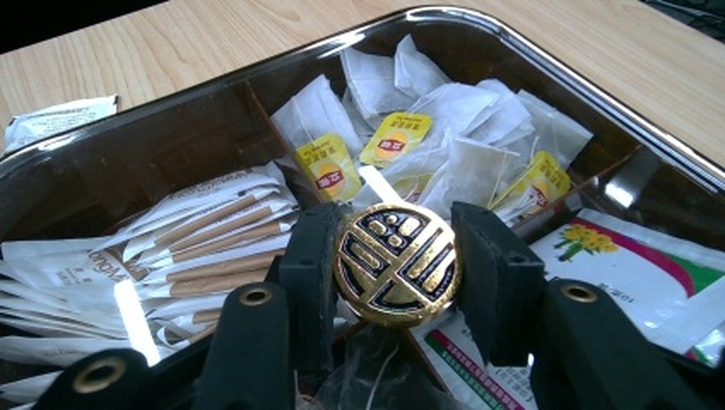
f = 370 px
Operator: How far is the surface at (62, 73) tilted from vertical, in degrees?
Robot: 90°.
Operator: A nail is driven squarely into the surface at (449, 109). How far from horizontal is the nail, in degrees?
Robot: 77°.
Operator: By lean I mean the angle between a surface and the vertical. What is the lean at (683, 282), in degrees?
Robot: 66°.
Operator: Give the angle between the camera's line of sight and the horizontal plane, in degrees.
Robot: 58°.
